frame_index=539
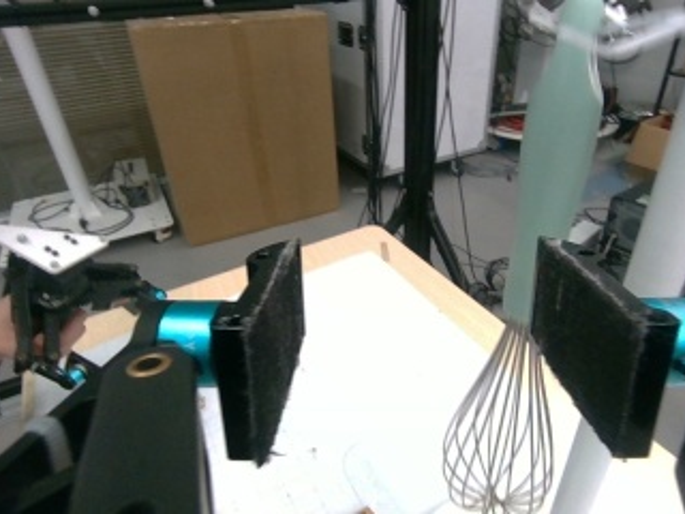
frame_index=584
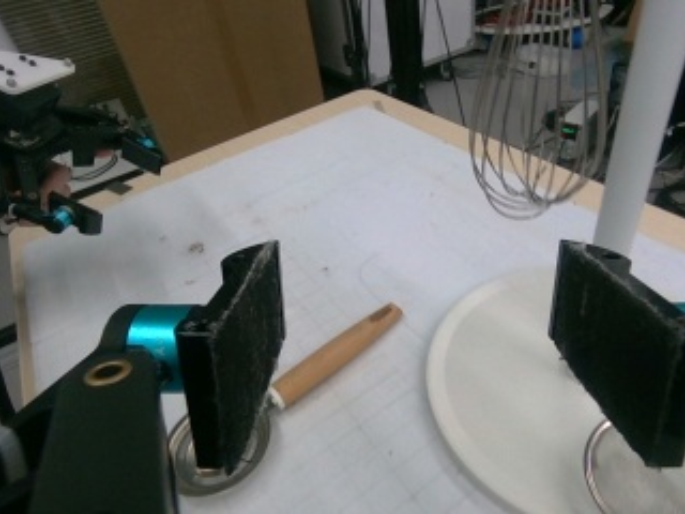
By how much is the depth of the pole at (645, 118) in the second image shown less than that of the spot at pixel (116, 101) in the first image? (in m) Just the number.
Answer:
2.20
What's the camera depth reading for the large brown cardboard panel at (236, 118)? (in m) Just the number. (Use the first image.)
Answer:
1.90
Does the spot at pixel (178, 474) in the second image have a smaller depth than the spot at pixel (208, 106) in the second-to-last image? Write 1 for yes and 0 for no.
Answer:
1
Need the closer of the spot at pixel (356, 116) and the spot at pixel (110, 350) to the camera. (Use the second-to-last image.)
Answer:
spot at pixel (110, 350)
